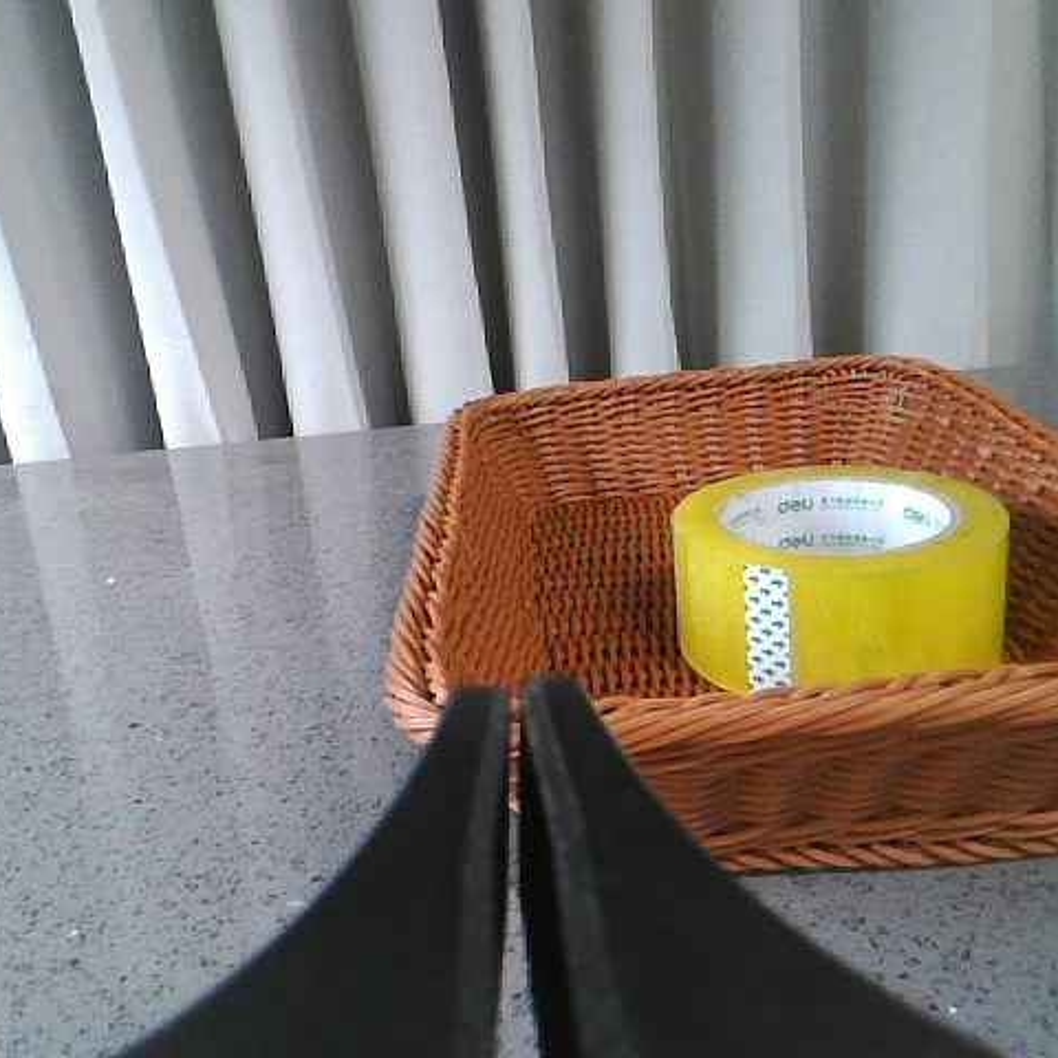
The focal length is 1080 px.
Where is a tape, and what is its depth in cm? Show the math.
Location: (821, 574)
Opposite edges: (676, 589), (1005, 555)
Apparent span = √((1005 - 676)² + (589 - 555)²) = 331 px
Actual span ≈ 10.3 cm
Distance = focal length · actual span / apparent span = 1080 · 10.3 / 331 = 33.6 cm
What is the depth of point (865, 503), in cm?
39.8
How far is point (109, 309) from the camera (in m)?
0.779
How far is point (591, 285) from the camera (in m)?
0.777
